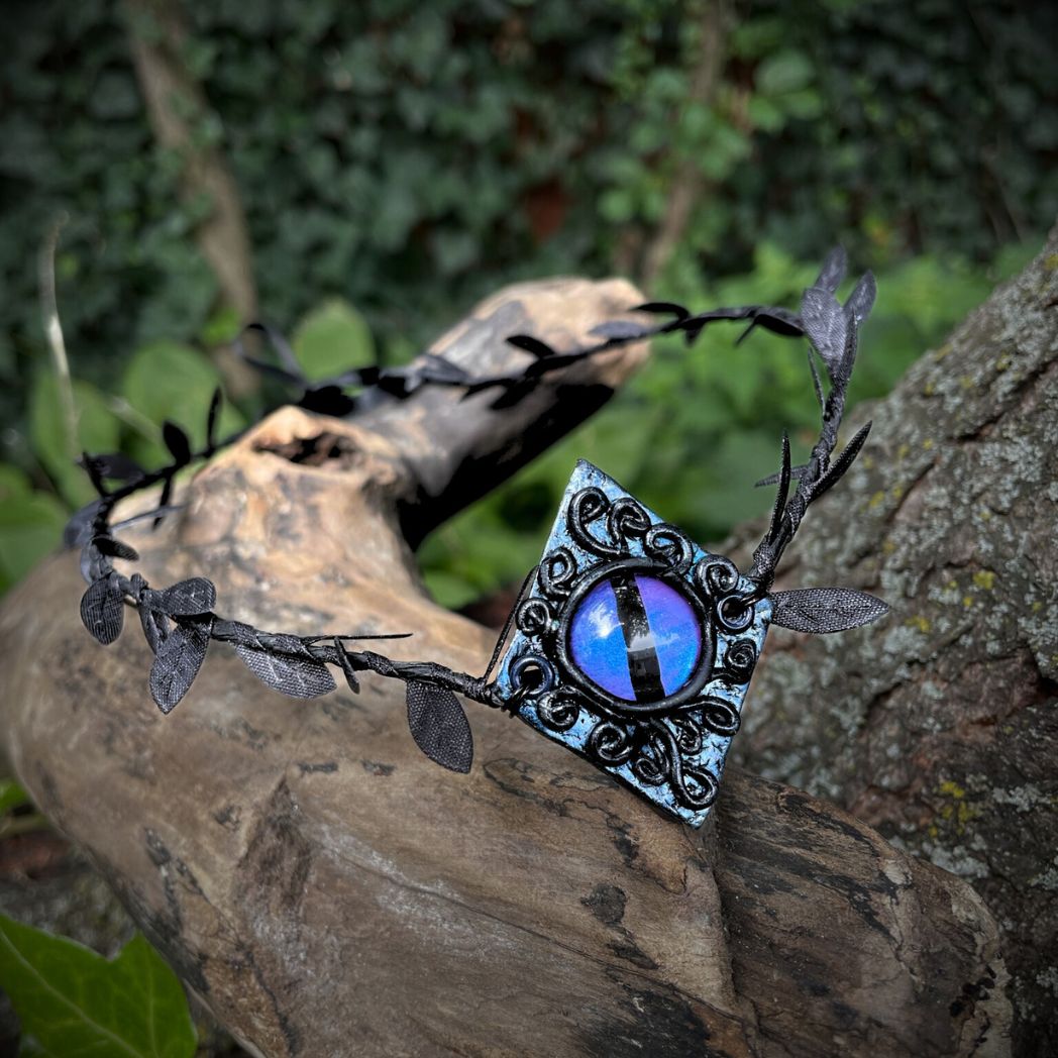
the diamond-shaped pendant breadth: 5.6 centimetres
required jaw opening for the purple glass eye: 2.4 centimetres
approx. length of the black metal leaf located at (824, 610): 2.3 centimetres
